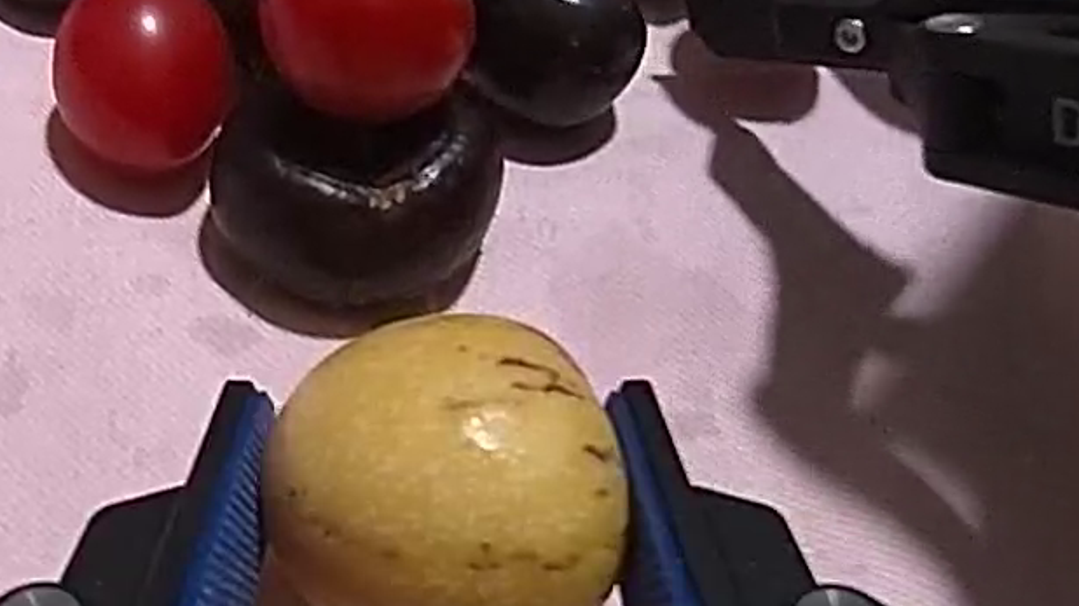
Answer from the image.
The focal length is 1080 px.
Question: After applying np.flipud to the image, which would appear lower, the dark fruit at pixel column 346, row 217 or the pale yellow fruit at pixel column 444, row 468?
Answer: The dark fruit

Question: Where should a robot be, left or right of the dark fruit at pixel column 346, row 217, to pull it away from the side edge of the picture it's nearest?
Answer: Right

